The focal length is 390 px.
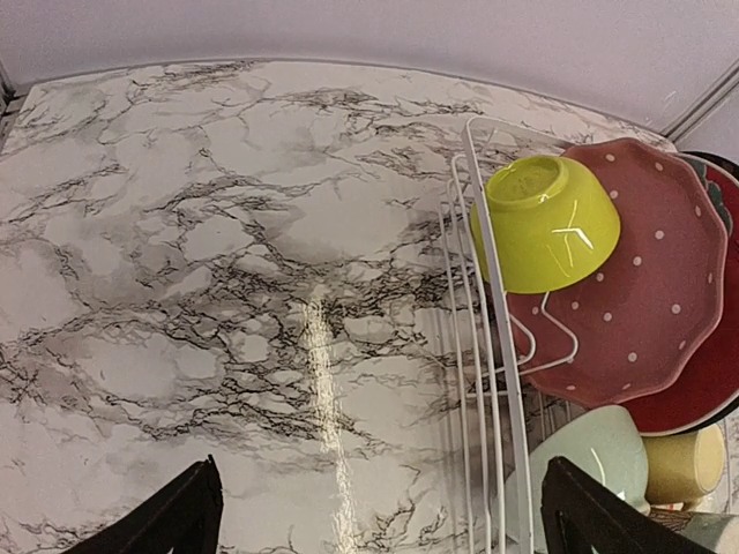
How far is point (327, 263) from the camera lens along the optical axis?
0.32 metres

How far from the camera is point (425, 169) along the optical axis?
0.39m

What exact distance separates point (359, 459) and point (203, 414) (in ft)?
0.38

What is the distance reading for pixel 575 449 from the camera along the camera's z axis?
19.6 centimetres

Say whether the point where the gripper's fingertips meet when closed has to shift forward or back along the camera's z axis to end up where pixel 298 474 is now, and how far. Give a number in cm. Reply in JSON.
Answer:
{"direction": "forward", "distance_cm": 15.5}

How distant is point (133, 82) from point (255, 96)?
152 millimetres

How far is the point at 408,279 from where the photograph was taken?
0.33 meters

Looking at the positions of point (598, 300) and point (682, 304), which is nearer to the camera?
point (682, 304)

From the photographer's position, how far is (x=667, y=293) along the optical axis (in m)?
0.20

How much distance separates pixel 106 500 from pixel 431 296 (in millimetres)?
305

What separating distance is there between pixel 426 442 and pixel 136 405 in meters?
0.22

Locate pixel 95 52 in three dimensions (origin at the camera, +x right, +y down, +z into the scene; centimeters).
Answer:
(-34.3, -28.3, 33.1)

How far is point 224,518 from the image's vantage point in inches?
8.73

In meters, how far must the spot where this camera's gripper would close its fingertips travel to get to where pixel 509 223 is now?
0.18

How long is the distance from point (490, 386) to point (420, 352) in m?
0.07

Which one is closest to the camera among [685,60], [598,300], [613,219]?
[613,219]

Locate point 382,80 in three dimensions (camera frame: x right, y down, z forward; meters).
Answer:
(0.007, -0.247, 0.429)

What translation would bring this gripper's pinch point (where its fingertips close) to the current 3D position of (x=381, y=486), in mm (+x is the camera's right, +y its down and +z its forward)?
(2, 94, 165)

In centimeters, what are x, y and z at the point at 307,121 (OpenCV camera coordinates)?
(-7.1, -16.7, 37.3)

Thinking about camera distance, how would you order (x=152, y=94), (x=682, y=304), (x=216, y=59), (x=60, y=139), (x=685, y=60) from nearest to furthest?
(x=682, y=304) → (x=60, y=139) → (x=152, y=94) → (x=216, y=59) → (x=685, y=60)

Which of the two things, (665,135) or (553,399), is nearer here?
(553,399)

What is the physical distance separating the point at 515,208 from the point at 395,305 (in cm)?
13.2

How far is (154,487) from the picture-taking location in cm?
21.6

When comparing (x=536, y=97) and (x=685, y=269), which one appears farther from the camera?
(x=536, y=97)

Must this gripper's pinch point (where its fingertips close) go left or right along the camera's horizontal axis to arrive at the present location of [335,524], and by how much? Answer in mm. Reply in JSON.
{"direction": "left", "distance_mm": 30}

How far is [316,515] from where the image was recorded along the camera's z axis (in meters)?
0.24

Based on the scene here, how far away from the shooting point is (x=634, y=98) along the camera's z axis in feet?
1.81
